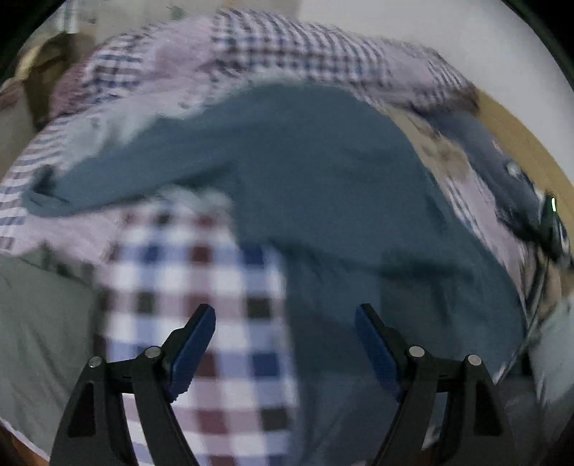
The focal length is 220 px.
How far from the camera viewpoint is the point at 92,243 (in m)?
0.144

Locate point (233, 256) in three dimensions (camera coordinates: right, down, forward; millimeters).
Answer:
(-38, 6, 165)

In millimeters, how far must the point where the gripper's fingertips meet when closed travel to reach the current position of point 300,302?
30

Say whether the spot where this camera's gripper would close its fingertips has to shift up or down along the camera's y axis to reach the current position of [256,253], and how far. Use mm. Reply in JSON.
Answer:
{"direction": "up", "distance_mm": 31}

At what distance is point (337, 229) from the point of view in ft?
0.650

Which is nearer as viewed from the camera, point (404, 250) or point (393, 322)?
point (393, 322)

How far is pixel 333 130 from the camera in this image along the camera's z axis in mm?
240

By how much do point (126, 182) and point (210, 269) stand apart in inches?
6.34

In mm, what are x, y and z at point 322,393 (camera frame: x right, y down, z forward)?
(28, 100, 127)

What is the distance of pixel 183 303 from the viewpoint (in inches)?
5.52

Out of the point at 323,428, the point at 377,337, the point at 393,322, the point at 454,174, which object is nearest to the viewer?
the point at 377,337

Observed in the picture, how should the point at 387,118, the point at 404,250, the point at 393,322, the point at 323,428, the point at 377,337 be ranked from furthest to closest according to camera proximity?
the point at 387,118
the point at 404,250
the point at 393,322
the point at 323,428
the point at 377,337

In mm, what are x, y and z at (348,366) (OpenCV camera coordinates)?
(48, 87, 140)

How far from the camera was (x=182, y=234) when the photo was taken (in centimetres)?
16.8

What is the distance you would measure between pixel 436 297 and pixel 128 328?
26.8 cm

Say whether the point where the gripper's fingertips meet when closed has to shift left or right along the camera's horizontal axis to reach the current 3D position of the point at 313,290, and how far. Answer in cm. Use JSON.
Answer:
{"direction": "right", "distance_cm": 2.3}

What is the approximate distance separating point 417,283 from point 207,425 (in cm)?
21.1

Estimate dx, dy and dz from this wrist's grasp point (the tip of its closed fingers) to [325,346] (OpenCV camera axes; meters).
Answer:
(0.031, 0.035, 0.014)

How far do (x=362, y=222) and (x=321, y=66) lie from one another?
0.673 meters

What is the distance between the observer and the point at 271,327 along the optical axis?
0.474ft

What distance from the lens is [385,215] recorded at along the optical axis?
218 mm

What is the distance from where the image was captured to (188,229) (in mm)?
171

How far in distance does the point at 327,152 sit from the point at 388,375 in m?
0.231

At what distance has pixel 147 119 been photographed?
0.247 meters

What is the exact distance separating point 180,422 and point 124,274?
0.117 metres

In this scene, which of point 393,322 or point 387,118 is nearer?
point 393,322
